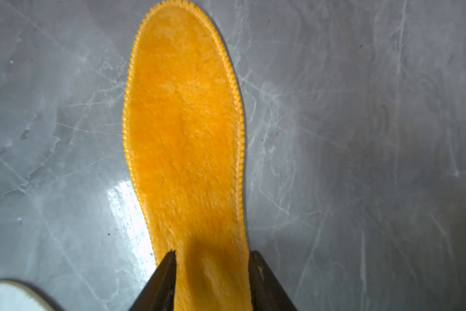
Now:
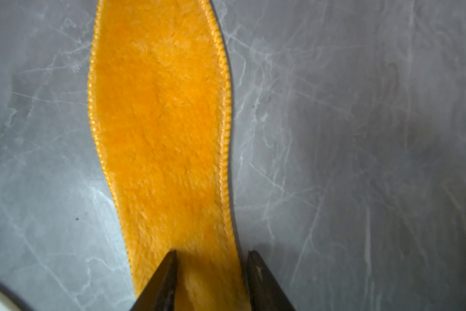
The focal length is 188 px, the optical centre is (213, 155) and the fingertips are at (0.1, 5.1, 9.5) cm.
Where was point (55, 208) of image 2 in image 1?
[90, 224]
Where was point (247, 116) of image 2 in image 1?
[257, 148]
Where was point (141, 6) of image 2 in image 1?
[168, 54]
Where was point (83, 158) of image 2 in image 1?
[115, 181]
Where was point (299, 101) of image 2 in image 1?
[302, 136]
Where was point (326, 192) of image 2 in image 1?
[326, 217]
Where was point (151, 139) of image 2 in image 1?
[177, 166]
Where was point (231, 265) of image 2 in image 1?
[246, 275]
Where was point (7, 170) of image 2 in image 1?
[50, 190]
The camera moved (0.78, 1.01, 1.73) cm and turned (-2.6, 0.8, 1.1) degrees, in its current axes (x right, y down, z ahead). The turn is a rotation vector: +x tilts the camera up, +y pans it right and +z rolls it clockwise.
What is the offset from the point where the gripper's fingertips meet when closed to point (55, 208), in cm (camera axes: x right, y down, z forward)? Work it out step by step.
Same point in image 1: (90, 224)
Lens distortion: small
Corrected for the turn = (90, 224) rotated by (2.6, -0.8, -1.1) degrees = (89, 217)
Shift in x = 89 - 55 = 34 px
Pixels from centre = 89 - 213 = -124 px
Depth = (focal length * move right - pixels from centre * move ahead) / shift = (188 * 0.78 - (-124) * 1.73) / 34 = (146.64 - (-214.52)) / 34 = 361.16 / 34 = 10.6 cm
Right of the camera ~ -8.9 cm
Down from the camera ~ 2.8 cm
Offset = (right, down, depth) - fingertips = (-8.9, 2.8, 10.6) - (0.1, 5.1, 9.5) = (-9.0, -2.3, 1.1) cm
Would the fingertips close on that exact spot? no
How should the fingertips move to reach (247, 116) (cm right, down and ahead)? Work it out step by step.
Same point in image 1: (257, 148)
Lens distortion: small, but non-square pixels can throw off triangulation
Estimated depth ~ 10.6 cm
Right of the camera = (x - centre x) * depth / focal length = (247 - 213) * 10.6 / 188 = 1.9 cm
Down from the camera = (y - centre y) * depth / focal length = (116 - 155) * 10.6 / 188 = -2.2 cm
Offset = (right, down, depth) - fingertips = (1.9, -2.2, 10.6) - (0.1, 5.1, 9.5) = (1.8, -7.3, 1.1) cm
Would the fingertips close on that exact spot? no
